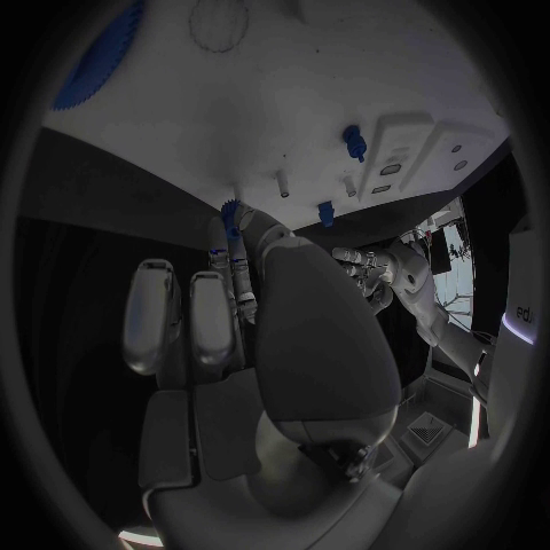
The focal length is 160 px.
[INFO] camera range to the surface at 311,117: 0.077 meters
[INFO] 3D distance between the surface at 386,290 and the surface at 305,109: 0.294 meters
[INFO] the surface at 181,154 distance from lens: 0.080 meters
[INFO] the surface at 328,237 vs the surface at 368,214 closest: the surface at 368,214
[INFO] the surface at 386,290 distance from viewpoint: 0.253 meters
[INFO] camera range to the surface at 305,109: 0.071 meters
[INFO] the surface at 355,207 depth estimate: 0.221 meters
